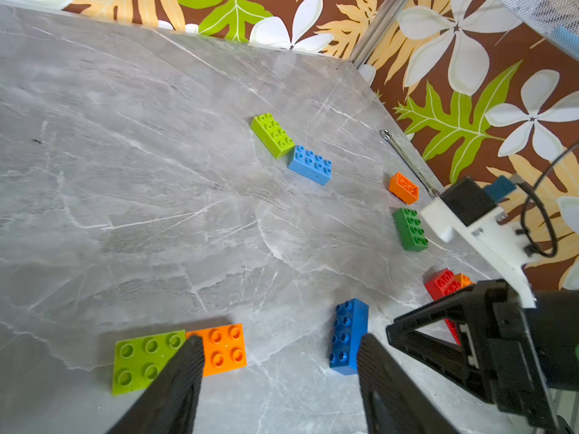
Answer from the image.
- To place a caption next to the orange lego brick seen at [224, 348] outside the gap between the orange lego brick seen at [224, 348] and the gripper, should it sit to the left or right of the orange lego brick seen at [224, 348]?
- left
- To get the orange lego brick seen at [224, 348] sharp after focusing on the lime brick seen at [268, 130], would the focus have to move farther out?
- no
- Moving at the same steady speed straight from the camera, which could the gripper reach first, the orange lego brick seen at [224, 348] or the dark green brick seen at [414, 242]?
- the orange lego brick
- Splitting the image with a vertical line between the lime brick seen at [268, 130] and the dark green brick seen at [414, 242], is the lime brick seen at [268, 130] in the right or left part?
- left
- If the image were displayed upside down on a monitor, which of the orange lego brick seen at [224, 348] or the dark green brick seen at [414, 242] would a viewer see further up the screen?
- the orange lego brick
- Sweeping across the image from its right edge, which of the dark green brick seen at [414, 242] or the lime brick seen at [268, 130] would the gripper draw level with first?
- the dark green brick
